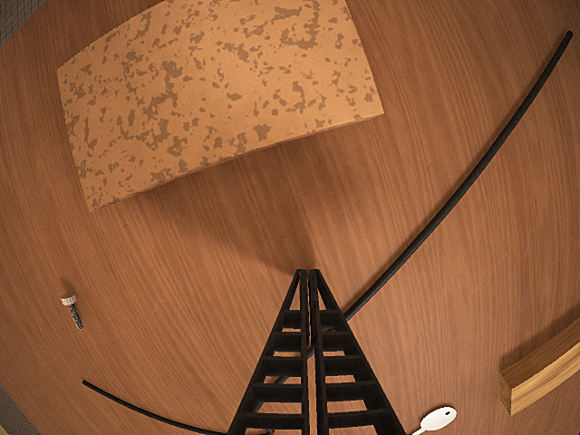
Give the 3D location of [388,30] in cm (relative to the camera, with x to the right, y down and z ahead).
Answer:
(4.6, -8.8, 11.5)

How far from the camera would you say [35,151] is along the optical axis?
14.2cm

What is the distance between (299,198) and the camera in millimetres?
137

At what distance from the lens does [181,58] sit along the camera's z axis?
0.101 metres

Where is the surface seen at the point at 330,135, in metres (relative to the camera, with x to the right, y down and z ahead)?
(0.018, -0.037, 0.130)

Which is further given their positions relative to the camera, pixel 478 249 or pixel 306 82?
pixel 478 249

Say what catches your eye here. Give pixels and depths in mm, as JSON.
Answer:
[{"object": "key", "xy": [436, 419], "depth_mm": 165}, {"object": "box", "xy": [208, 89], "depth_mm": 104}, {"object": "bolt", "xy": [70, 301], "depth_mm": 155}, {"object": "block", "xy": [541, 370], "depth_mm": 132}]

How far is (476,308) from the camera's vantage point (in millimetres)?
145

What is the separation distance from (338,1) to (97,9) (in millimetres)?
141

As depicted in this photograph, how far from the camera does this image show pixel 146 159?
11.2 centimetres

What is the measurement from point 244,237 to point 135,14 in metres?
0.138

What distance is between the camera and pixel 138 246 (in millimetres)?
150

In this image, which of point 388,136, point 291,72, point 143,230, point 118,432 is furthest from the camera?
point 118,432

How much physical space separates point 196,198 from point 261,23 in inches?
3.40

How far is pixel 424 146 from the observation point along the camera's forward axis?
127 millimetres

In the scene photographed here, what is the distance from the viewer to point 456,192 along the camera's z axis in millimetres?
128

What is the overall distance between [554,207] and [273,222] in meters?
0.165

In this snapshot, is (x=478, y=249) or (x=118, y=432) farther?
(x=118, y=432)
